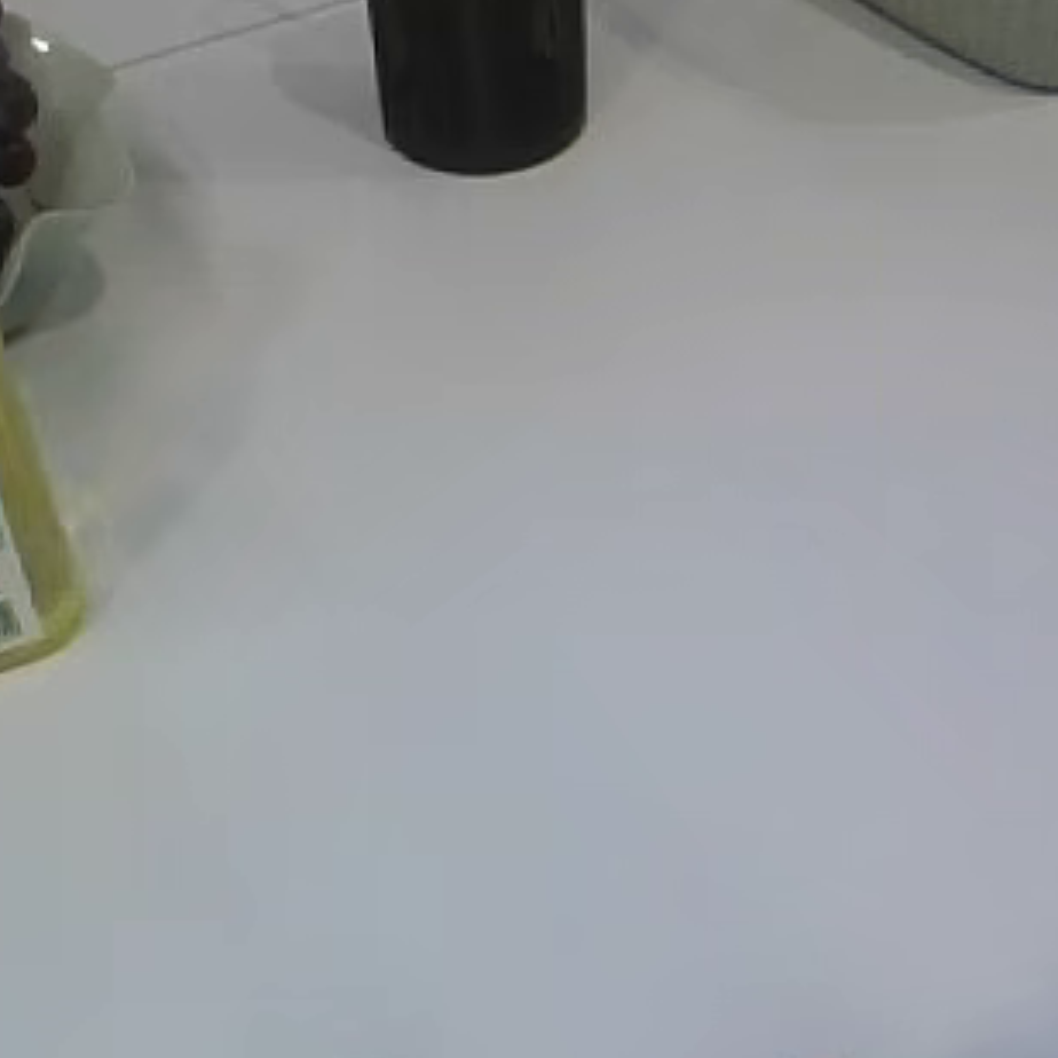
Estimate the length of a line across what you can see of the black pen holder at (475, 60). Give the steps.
Physical size ≈ 7.8 cm
Edges: (376, 77), (585, 77)
Apparent size = 585 - 376 = 209 px
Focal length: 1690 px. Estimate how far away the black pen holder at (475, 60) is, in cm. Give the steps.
Distance from the camera = focal length * physical size / apparent size = 1690 * 7.8 / 209 = 63.1 cm
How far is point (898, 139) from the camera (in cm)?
64.7
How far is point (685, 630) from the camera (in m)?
0.483
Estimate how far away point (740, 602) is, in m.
0.489
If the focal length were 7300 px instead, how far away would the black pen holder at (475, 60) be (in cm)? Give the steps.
Distance from the camera = focal length * physical size / apparent size = 7300 * 7.8 / 209 = 272.4 cm
